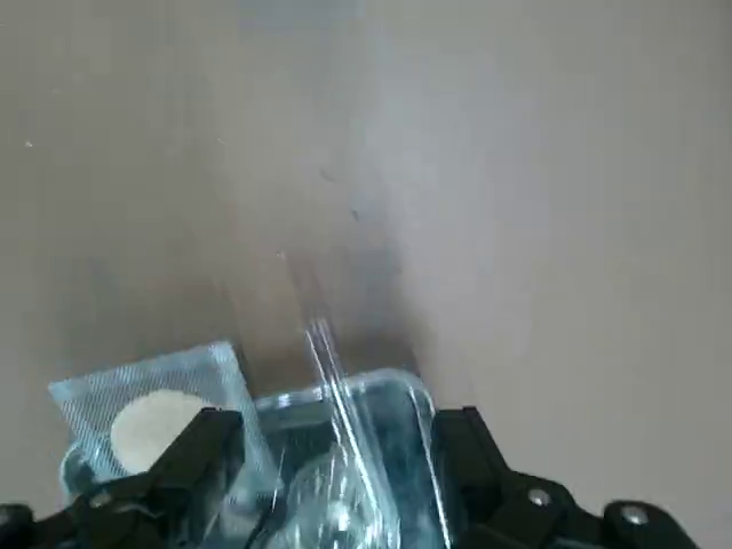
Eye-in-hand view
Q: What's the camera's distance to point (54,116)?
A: 30.9 cm.
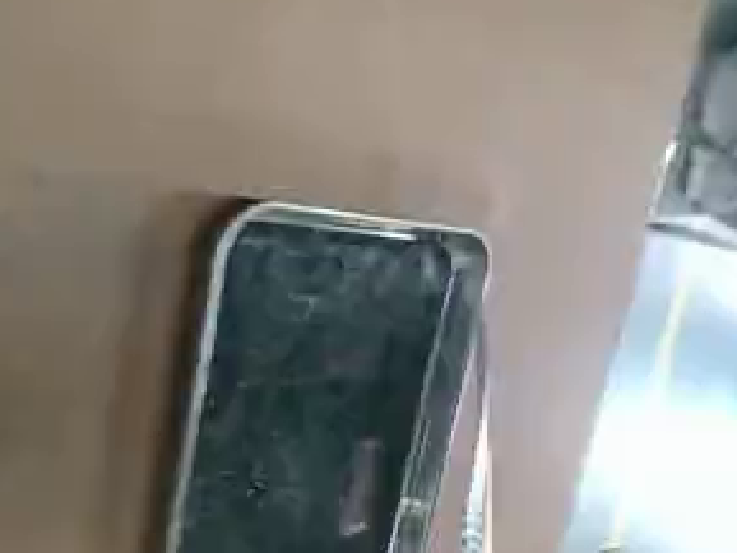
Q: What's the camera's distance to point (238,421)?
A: 48.8 cm.
